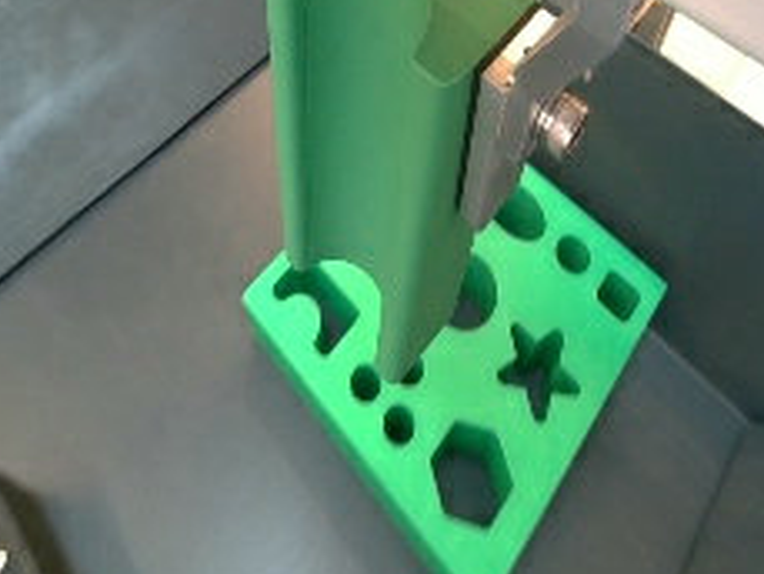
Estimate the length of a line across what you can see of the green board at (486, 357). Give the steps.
Actual size: about 24.4 cm
Endpoints: (351, 457), (628, 253)
Size in the image = sqrt((628 - 351)^2 + (457 - 253)^2) = 344 px
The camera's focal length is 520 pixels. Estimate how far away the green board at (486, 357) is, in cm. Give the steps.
Depth = focal length * actual size / size in the image = 520 * 24.4 / 344 = 36.9 cm
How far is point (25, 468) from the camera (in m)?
0.394
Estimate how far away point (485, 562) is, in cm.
31.7
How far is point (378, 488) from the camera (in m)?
0.357
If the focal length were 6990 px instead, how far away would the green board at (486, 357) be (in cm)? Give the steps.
Depth = focal length * actual size / size in the image = 6990 * 24.4 / 344 = 495.8 cm
